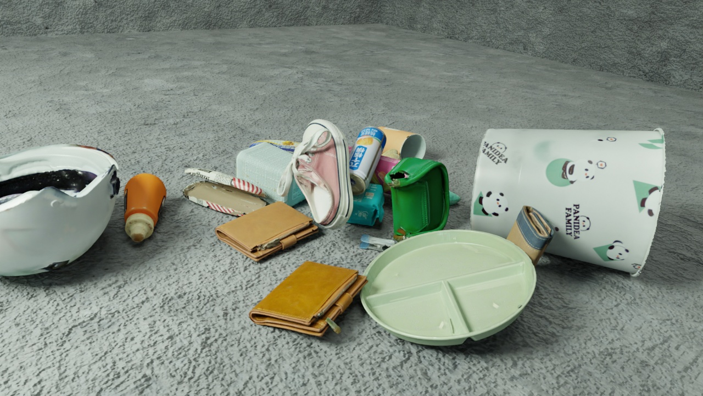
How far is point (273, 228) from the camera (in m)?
0.796
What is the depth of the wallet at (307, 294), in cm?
65.3
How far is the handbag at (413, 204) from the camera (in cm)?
83.8
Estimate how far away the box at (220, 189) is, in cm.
89.1
